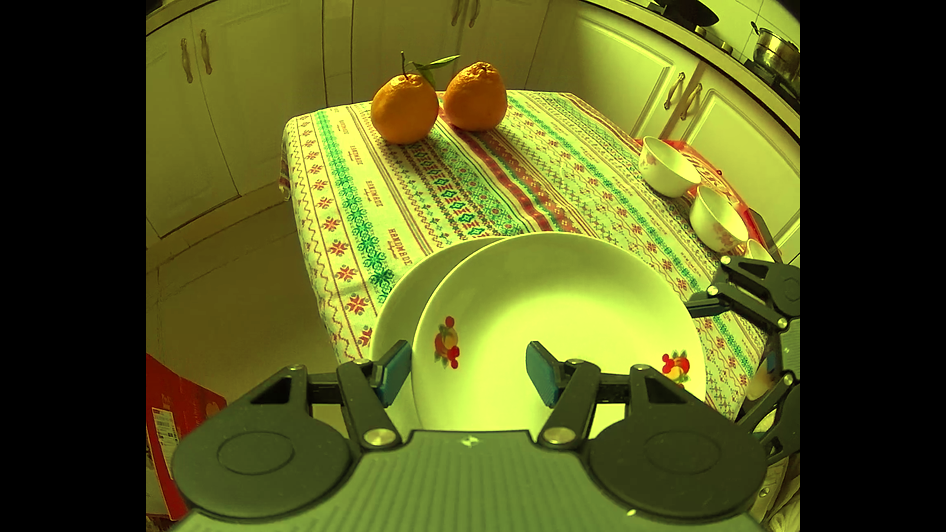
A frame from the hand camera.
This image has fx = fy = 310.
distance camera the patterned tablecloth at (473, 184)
roughly 30.6 cm
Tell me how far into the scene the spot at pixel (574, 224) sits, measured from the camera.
roughly 30.1 cm
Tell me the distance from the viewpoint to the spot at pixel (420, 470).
roughly 5.0 cm
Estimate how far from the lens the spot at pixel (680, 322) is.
roughly 15.7 cm
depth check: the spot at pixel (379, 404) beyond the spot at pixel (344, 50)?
no
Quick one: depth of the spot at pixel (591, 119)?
roughly 49.0 cm
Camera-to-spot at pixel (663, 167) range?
roughly 34.0 cm
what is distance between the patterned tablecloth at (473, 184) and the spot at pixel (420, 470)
roughly 28.8 cm
